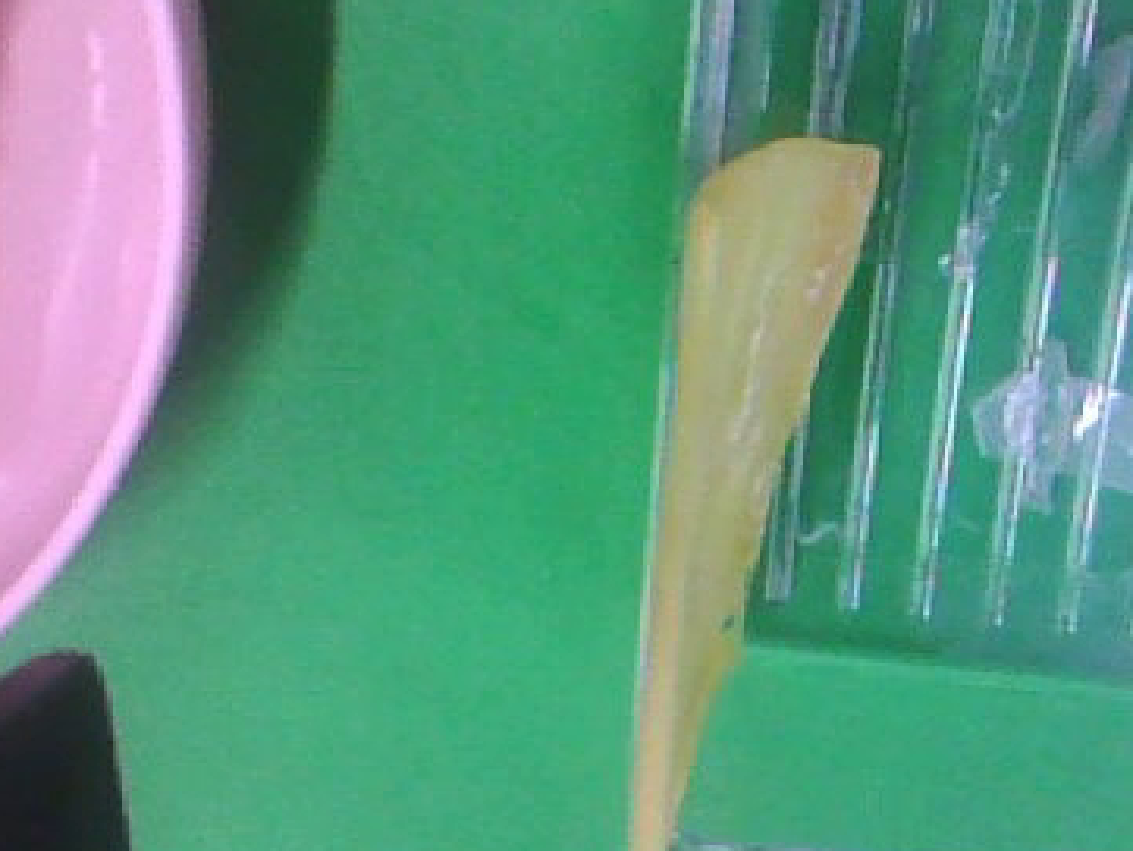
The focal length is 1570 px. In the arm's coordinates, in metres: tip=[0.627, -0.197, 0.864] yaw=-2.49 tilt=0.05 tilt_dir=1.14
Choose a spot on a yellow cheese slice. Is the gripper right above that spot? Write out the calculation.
Yellow cheese slice: pixel (729, 419)
Spot straight below the gripper: (697, 416)
Offset right in the picture ~ 0.003 m
Offset up in the picture ~ -0.004 m
Picture right, in the arm's axes = (cos(yaw), sin(yaw)) = (cos(-2.49), sin(-2.49)) = (-0.795, -0.606)
Picture up, in the arm's axes = (-sin(yaw), cos(yaw)) = (0.606, -0.795)
Move = offset right * picture right + offset up * picture up = 0.003 * (-0.795, -0.606) + (-0.004) * (0.606, -0.795) = (-0.005, 0.001) m
New position = tip + move = (0.627, -0.197) + (-0.005, 0.001) = (0.622, -0.196) m
Distance to move = sqrt((-0.005)**2 + 0.001**2) = 0.005 m
Lined up (within 0.02 m)? 0.005 < 0.02, so yes
